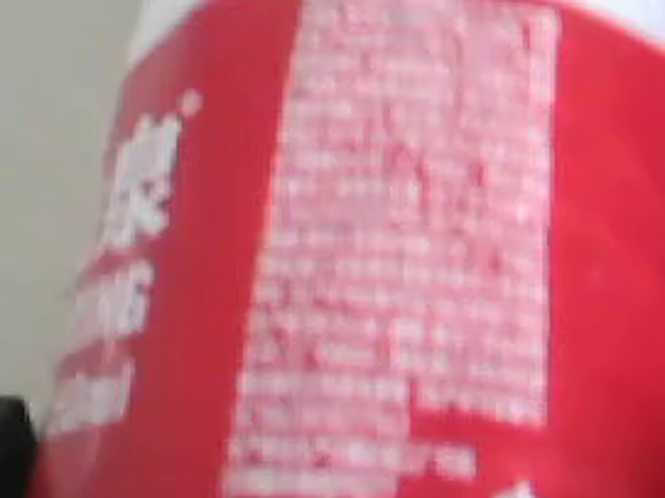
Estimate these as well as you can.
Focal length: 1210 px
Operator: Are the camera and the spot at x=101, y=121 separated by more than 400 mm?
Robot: no
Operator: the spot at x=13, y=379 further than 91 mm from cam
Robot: yes
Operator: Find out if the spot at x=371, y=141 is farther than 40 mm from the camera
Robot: yes
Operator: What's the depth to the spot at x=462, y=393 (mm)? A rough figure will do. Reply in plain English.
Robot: I'd say 84 mm.
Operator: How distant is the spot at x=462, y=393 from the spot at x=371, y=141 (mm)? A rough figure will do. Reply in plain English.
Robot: Around 20 mm, point to point.
